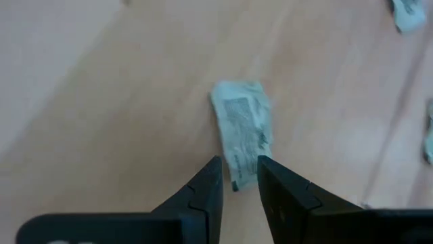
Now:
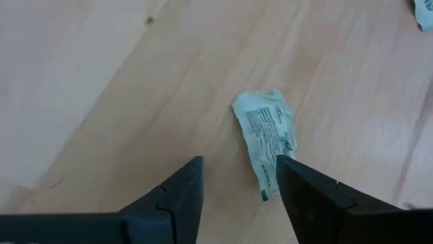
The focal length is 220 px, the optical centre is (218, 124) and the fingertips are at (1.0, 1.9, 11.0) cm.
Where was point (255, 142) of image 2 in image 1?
[230, 131]
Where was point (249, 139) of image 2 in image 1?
[225, 128]
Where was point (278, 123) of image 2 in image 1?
[255, 114]
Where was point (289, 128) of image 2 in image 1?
[266, 120]
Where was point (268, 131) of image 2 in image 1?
[245, 121]
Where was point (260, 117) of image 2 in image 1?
[238, 107]
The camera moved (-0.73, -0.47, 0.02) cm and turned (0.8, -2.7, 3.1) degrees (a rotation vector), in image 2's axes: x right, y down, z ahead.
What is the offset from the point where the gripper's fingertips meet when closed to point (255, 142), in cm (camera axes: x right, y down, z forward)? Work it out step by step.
In image 1: (230, 131)
Lens distortion: small
With the camera's turn undone = (230, 131) rotated by (-0.8, 2.7, -3.1) degrees = (241, 133)
Disparity in x = 241 - 255 = -14 px
Pixels from centre = 241 - 218 = 23 px
Depth = (focal length * move right - pixels from centre * move ahead) / disparity = (220 * (-0.73) - 23 * 0.02) / (-14) = (-160.6 - 0.46) / (-14) = -161.06 / (-14) = 11.5 cm
Right of the camera = (x - centre x) * depth / focal length = (255 - 218) * 11.5 / 220 = 1.9 cm
Down from the camera = (y - centre y) * depth / focal length = (142 - 124) * 11.5 / 220 = 0.9 cm
Offset = (right, down, depth) - fingertips = (1.9, 0.9, 11.5) - (1.0, 1.9, 11.0) = (0.9, -1.0, 0.5) cm
Between the fingers? maybe
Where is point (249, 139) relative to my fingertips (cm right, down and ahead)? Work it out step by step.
In image 1: (225, 128)
Lens distortion: small, but there's too little parallax to triangulate reliably
Depth by eye ~ 12.3 cm
Right of the camera = (x - centre x) * depth / focal length = (249 - 218) * 12.3 / 220 = 1.7 cm
Down from the camera = (y - centre y) * depth / focal length = (139 - 124) * 12.3 / 220 = 0.8 cm
Offset = (right, down, depth) - fingertips = (1.7, 0.8, 12.3) - (1.0, 1.9, 11.0) = (0.7, -1.1, 1.3) cm
Between the fingers? no
